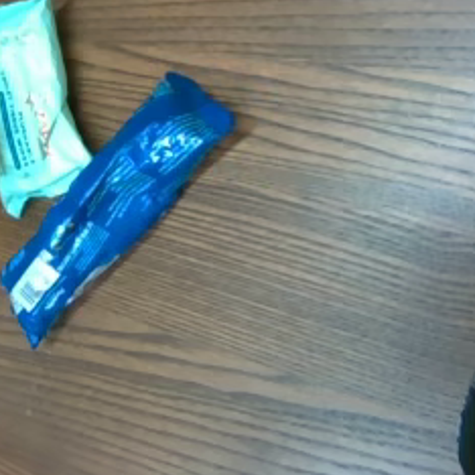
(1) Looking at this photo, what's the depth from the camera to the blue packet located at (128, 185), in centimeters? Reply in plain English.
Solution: The blue packet located at (128, 185) is at a depth of 35.4 centimeters.
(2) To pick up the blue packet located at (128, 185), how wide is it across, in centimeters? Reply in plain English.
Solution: Edge to edge, the blue packet located at (128, 185) spans 4.7 centimeters.
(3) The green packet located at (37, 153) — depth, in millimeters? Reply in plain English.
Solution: The estimated depth of the green packet located at (37, 153) from the camera is 402 millimeters.
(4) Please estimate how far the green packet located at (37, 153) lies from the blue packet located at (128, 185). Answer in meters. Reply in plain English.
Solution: Going straight from the green packet located at (37, 153) to the blue packet located at (128, 185) covers 0.077 meters.
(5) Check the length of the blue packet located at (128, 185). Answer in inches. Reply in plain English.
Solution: The span of the blue packet located at (128, 185) along its longest direction is 6.8 inches.
